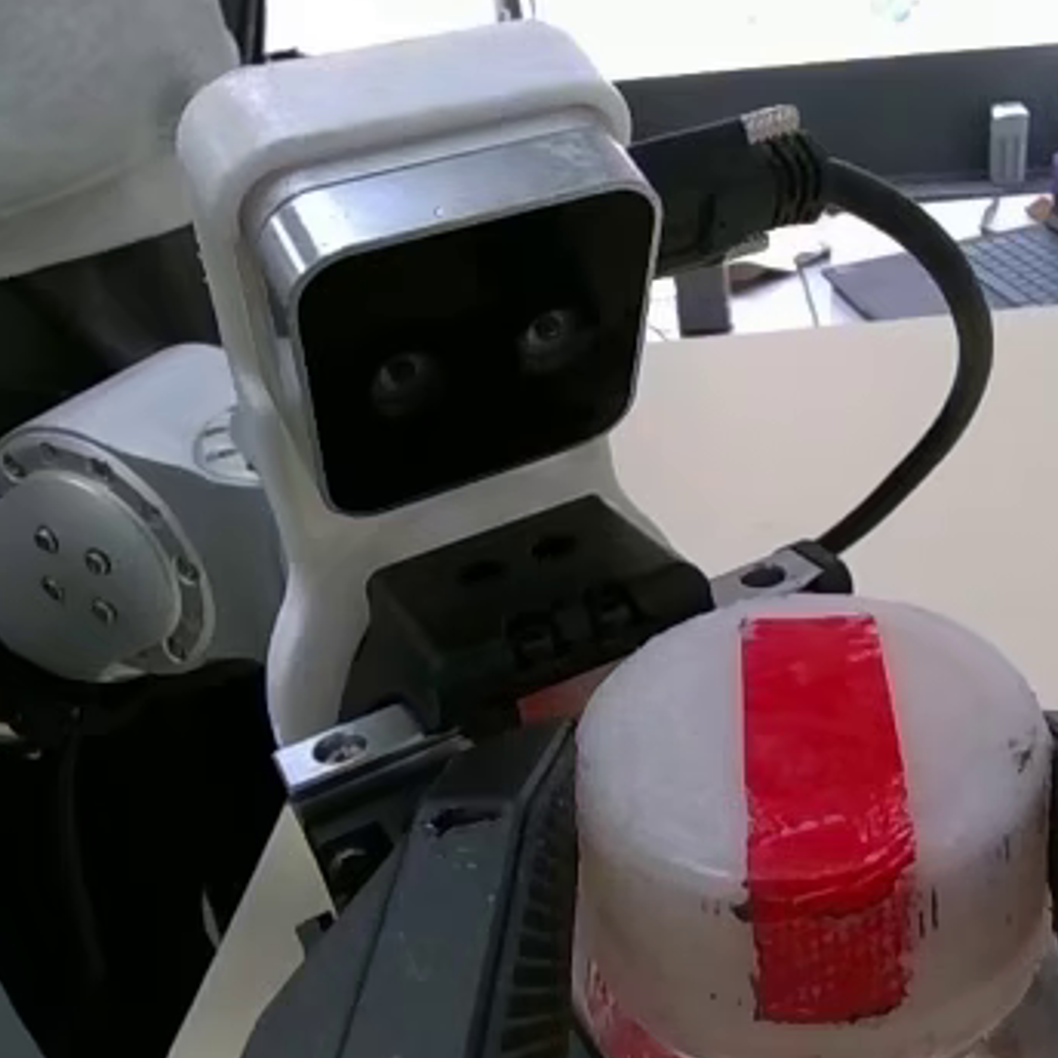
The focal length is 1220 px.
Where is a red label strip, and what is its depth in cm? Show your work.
Location: (831, 838)
Opposite edges: (748, 819), (908, 819)
Apparent size = 908 - 748 = 160 px
Physical size: about 1.1 cm
Depth = focal length * physical size / apparent size = 1220 * 1.1 / 160 = 8.4 cm
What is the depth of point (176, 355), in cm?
25.0
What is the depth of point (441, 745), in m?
0.142
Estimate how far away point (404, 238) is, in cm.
11.3
